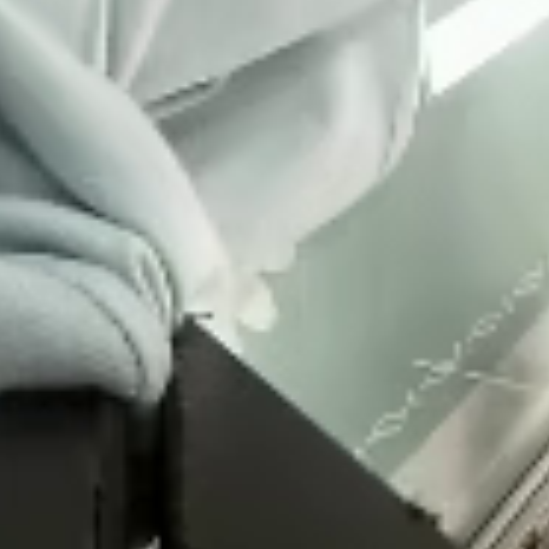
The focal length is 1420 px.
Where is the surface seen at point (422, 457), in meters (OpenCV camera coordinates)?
(0.049, 0.061, 0.485)

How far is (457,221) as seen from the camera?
1.583ft

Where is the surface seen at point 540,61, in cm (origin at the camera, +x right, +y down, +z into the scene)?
(9.7, -7.8, 52.1)

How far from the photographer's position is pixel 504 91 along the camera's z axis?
0.500 metres

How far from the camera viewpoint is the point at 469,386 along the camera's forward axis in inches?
20.04

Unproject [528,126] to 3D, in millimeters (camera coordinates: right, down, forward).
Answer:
(92, -54, 519)

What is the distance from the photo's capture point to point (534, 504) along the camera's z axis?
0.554m

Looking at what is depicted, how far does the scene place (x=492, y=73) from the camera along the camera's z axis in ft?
1.606

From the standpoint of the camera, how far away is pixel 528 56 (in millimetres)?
511

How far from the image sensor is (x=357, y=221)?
0.427 metres

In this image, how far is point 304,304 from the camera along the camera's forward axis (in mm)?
409

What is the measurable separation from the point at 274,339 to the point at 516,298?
0.530ft

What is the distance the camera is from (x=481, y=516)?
0.534 metres
